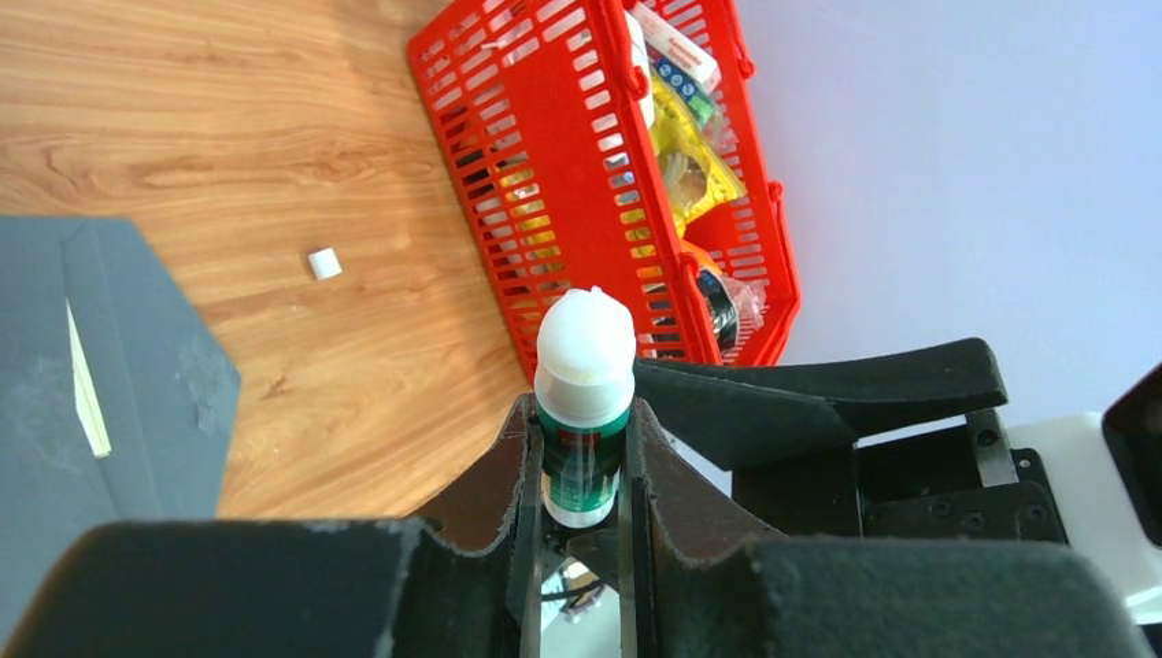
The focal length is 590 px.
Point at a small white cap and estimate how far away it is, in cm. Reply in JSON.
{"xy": [587, 339], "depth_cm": 10.0}
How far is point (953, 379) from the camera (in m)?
0.180
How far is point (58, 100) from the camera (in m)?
0.343
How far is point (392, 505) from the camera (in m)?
0.500
